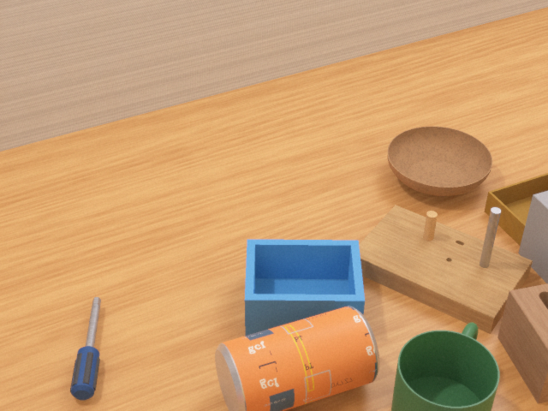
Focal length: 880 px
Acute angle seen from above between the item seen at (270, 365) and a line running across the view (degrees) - 22°
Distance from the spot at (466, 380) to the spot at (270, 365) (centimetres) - 17.2 centimetres
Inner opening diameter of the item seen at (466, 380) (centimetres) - 7.5 centimetres
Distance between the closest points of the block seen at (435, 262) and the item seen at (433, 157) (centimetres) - 3.4 centimetres
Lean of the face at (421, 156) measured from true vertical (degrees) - 60°
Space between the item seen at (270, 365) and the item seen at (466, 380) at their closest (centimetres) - 1.6 centimetres
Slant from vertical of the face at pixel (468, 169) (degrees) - 58°
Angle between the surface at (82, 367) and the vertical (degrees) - 83°
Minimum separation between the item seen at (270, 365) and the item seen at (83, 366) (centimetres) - 10.0 centimetres
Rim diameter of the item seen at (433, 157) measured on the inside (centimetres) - 11.1 centimetres
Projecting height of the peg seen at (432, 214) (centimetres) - 3.0 centimetres
